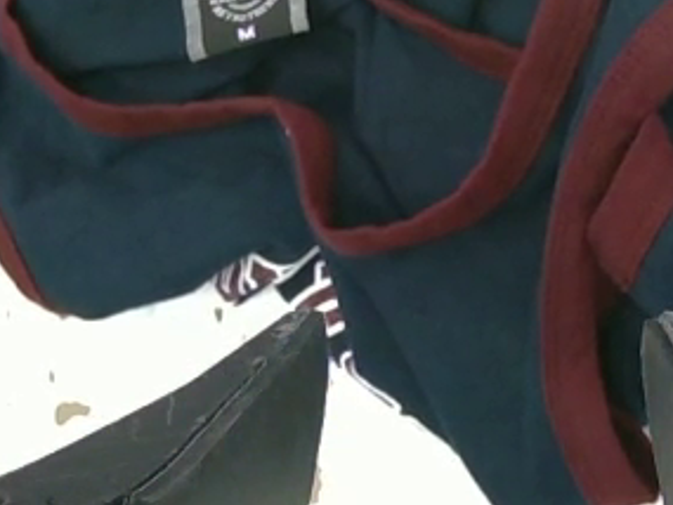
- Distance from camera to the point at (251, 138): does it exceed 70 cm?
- no
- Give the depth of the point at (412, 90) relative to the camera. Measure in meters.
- 0.293 m
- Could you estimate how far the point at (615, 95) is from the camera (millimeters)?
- 229 mm
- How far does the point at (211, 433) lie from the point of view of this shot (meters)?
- 0.097 m
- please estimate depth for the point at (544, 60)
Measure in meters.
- 0.239 m
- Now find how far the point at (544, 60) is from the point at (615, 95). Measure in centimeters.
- 2.2 cm
